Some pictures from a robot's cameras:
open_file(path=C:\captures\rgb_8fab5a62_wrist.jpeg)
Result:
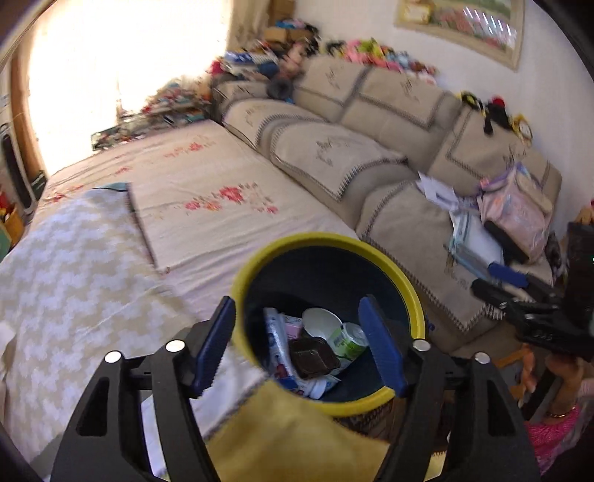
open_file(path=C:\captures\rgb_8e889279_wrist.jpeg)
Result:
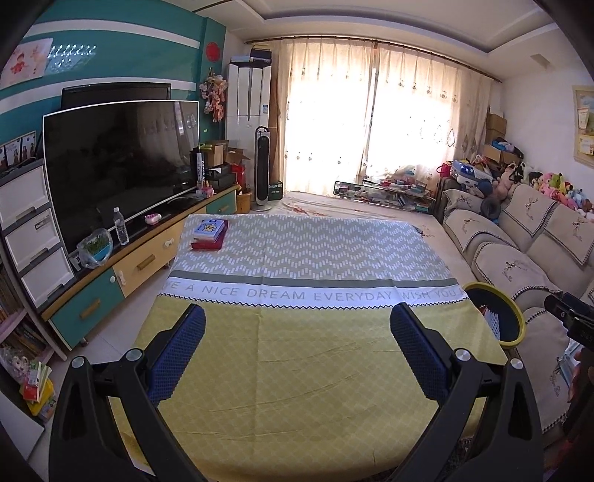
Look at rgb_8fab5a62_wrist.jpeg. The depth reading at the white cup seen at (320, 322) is 38.0 cm.
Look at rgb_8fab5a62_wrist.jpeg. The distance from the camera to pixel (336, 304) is 37.3 cm.
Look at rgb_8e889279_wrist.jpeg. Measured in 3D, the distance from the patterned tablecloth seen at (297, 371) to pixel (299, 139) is 294.0 cm.
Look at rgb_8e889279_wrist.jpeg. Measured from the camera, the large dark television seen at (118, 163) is 112.6 cm away.
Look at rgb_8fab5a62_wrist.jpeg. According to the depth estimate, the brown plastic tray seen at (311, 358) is 31.3 cm from the camera.
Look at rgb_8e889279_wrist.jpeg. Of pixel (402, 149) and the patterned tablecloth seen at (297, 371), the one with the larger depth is pixel (402, 149).
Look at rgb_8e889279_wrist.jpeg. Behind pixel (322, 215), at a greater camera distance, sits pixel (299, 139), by 67.3 cm.
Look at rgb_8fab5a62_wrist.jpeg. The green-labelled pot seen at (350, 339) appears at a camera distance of 31.3 cm.
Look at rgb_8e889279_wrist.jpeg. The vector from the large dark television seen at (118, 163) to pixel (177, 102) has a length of 73.8 cm.
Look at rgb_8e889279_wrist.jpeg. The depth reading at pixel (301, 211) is 215.3 cm.
